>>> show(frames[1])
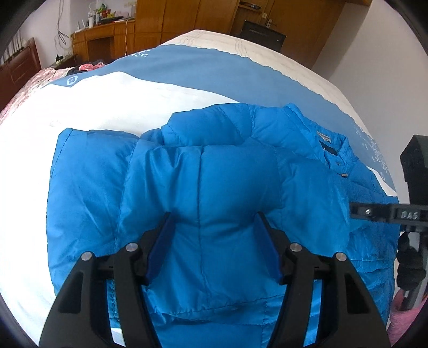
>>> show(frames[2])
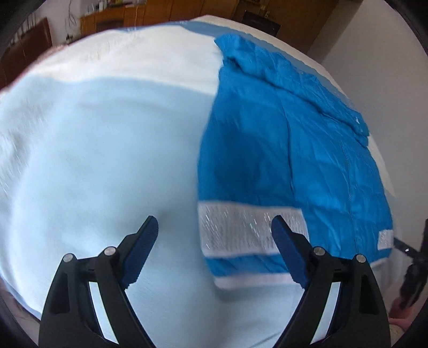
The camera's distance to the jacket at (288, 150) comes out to 19 cm.
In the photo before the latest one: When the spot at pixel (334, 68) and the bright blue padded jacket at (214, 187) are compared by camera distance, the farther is the spot at pixel (334, 68).
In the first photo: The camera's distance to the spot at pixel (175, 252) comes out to 9 cm.
